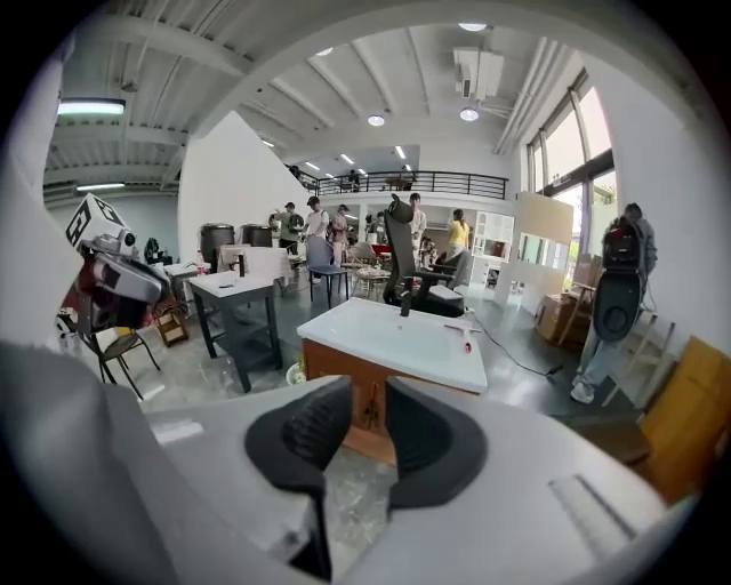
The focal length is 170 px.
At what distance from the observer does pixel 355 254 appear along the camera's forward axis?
2.55m

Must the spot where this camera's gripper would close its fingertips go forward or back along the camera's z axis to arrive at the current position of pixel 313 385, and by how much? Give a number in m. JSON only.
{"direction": "back", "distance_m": 0.022}

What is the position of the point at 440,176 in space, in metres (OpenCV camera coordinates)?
(2.535, -3.980, 5.025)

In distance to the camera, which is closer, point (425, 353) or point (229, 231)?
point (425, 353)

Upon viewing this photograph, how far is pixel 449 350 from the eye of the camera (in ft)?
1.72

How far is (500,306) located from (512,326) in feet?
2.65

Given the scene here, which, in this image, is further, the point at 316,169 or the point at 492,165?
the point at 316,169

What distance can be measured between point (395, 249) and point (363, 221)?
5221 mm

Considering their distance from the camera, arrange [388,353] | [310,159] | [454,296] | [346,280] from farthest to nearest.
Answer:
[310,159]
[346,280]
[454,296]
[388,353]

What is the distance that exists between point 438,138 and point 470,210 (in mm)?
2792

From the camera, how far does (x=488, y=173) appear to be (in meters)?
4.39

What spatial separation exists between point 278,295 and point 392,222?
2.05 meters

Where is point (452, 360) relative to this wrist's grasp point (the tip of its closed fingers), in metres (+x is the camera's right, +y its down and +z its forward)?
(0.268, 0.154, 0.364)

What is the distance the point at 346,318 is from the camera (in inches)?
27.79

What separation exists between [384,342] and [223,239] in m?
3.26

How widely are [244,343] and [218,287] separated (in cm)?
61.5

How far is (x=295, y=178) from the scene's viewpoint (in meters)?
4.13

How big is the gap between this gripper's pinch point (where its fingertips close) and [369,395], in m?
0.51

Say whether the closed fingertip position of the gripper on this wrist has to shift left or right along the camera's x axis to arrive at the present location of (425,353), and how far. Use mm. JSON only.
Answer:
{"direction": "right", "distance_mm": 190}

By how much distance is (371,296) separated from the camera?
252.2cm

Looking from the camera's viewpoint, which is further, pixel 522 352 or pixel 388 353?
pixel 522 352

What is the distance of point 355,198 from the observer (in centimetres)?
598.9

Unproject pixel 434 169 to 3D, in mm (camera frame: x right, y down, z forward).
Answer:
(2358, -4252, 5026)

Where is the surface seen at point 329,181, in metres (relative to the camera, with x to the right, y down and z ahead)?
(-1.516, -4.549, 6.276)

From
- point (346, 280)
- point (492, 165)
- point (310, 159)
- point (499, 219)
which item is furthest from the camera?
point (310, 159)

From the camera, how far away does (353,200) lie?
6052mm

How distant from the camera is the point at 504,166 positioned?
409.9 centimetres
